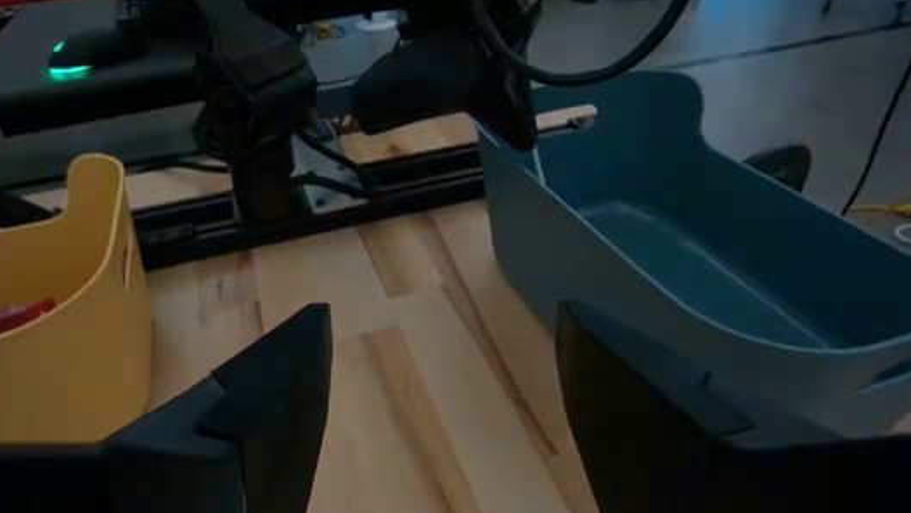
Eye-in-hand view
<question>Sideways distance, fingertips to the yellow bin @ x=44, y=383?</question>
<answer>left: 17.1 centimeters</answer>
<question>I need the approach-axis distance from the fingertips to the yellow bin.</question>
<answer>12.8 centimeters</answer>
<question>Identify whether the end effector should move up or down in the wrist image to point at the yellow bin.</question>
<answer>down</answer>
